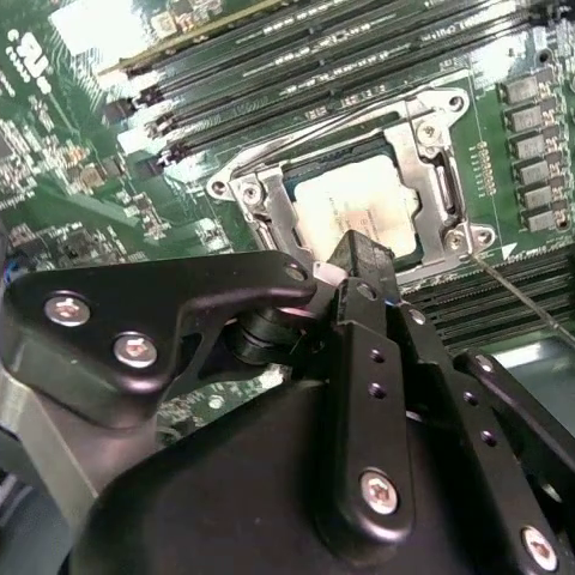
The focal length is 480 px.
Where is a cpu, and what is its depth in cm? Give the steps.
Pixel: (349, 211)
Edges: (296, 211), (417, 202)
Apparent span = √((417 - 296)² + (211 - 202)²) = 121 px
True span ≈ 4.7 cm
Distance = focal length × true span / apparent span = 480 × 4.7 / 121 = 18.6 cm
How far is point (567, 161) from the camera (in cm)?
18.1
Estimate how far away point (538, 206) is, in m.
0.189
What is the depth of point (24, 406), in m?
0.070
